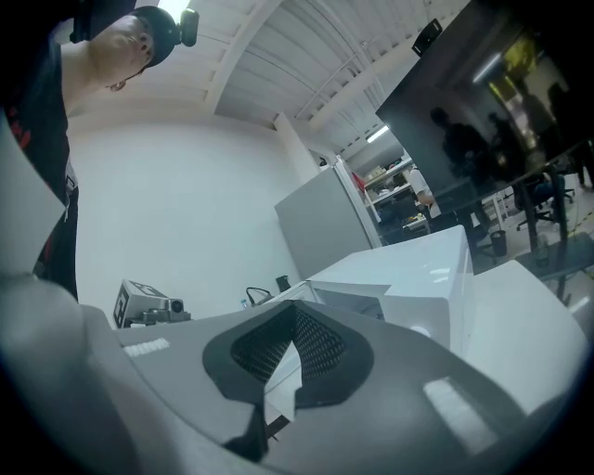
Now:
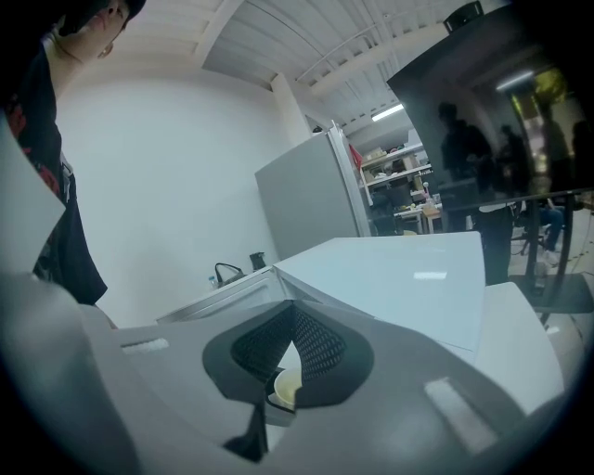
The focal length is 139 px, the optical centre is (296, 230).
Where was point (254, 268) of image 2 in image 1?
[281, 290]
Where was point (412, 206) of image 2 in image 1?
[419, 216]
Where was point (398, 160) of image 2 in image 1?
[398, 174]
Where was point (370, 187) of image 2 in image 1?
[376, 205]
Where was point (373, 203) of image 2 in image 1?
[381, 219]
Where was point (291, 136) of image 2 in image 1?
[299, 169]
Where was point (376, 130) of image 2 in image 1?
[372, 150]
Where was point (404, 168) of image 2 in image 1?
[404, 181]
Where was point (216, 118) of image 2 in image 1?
[234, 159]
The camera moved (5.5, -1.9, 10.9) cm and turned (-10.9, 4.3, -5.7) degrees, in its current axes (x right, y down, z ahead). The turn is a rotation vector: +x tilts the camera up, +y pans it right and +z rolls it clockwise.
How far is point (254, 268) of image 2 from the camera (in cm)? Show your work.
In image 1: (281, 290)
Lens distortion: small
Without the rotation = (281, 290) rotated by (10.9, -4.3, 5.7) degrees = (267, 259)
Parallax in x = 267 - 254 = 13 px
Pixels from centre = 267 - 296 = -29 px
Depth = (focal length * move right - pixels from centre * move ahead) / parallax = (139 * 5.5 - (-29) * 10.9) / 13 = (764.5 - (-316.1)) / 13 = 1080.6 / 13 = 83.1 cm
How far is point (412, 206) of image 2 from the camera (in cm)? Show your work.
In image 1: (419, 216)
Lens distortion: too large to triangulate
Depth: about 206.9 cm
